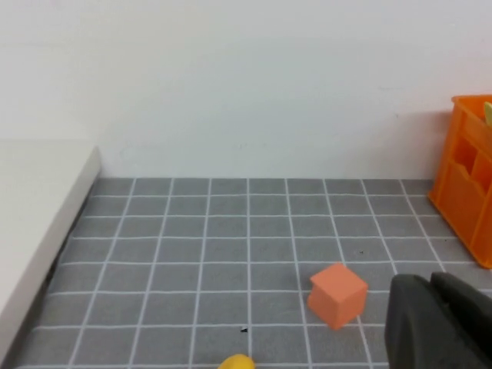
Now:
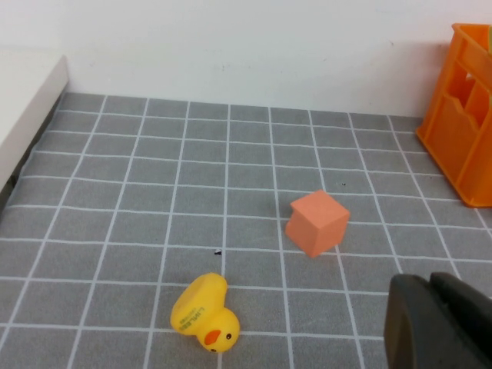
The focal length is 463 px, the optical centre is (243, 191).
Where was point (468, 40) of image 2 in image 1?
[467, 113]
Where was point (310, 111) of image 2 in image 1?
[324, 180]
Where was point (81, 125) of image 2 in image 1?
[113, 209]
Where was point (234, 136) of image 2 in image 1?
[253, 210]
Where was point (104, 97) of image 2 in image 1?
[133, 180]
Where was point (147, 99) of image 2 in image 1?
[172, 179]
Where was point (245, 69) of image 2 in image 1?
[260, 146]
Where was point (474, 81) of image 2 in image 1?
[477, 150]
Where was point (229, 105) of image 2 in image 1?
[248, 179]
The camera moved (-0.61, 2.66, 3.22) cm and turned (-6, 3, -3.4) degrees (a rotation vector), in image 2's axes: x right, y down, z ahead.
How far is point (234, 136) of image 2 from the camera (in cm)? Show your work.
Same point in image 1: (253, 210)
Lens distortion: small
With the camera's turn undone = (253, 210) rotated by (6, -3, 3.4) degrees = (229, 161)
Parallax in y = 161 - 136 = 25 px
Pixels from centre = 161 - 191 = -30 px
Depth = (focal length * move down - pixels from centre * move ahead) / parallax = (463 * 2.66 - (-30) * 3.22) / 25 = (1231.58 - (-96.6)) / 25 = 1328.18 / 25 = 53.1 cm
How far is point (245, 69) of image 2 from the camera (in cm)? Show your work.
Same point in image 1: (260, 146)
Lens distortion: small
With the camera's turn undone = (260, 146) rotated by (6, -3, 3.4) degrees = (240, 97)
Parallax in y = 97 - 69 = 28 px
Pixels from centre = 97 - 191 = -94 px
Depth = (focal length * move down - pixels from centre * move ahead) / parallax = (463 * 2.66 - (-94) * 3.22) / 28 = (1231.58 - (-302.68)) / 28 = 1534.26 / 28 = 54.8 cm
